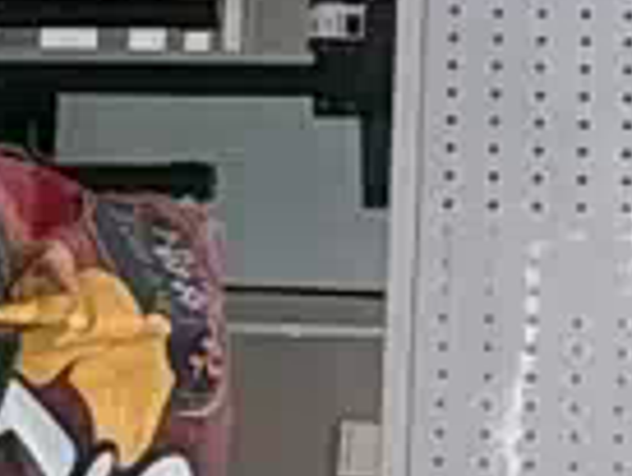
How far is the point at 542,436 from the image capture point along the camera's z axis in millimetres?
558

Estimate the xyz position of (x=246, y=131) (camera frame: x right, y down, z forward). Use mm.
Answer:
(-158, -242, 2351)

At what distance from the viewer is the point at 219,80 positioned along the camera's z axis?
1.578 metres

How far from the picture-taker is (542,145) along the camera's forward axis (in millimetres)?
589

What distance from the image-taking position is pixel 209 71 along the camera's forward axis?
62.11 inches

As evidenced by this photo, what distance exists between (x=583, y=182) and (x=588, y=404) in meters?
0.129

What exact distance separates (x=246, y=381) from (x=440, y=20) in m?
1.744

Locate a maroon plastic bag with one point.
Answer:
(113, 372)

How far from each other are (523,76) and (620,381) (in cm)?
18.7

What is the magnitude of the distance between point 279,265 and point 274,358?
0.211 metres

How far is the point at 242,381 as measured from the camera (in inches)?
89.61

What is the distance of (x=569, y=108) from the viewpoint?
592 mm

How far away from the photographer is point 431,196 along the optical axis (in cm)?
58.8

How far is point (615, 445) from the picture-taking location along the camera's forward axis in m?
0.553

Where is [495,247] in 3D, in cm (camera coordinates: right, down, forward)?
(10.5, 0.6, 57.9)
